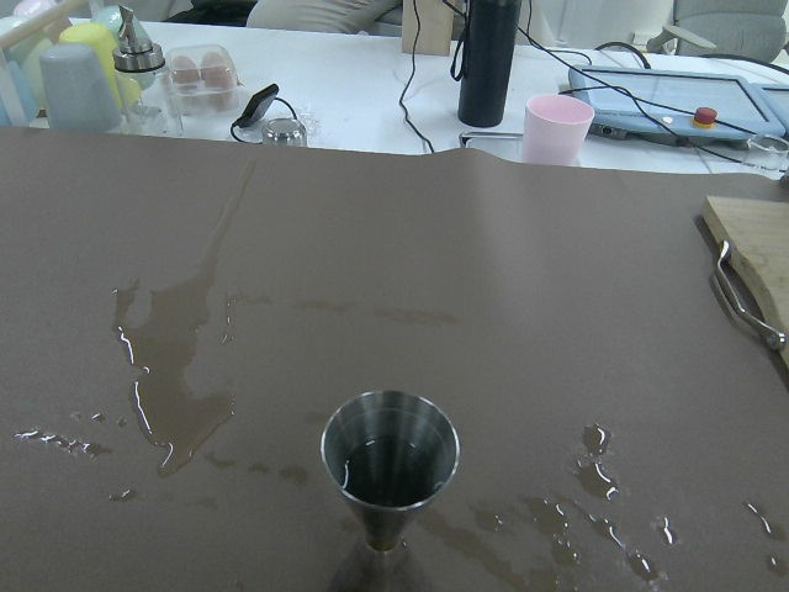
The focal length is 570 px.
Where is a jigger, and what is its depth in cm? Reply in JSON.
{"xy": [390, 447], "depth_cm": 22.2}
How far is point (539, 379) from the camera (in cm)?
37.2
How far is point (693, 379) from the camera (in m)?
0.377
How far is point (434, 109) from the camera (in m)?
0.921
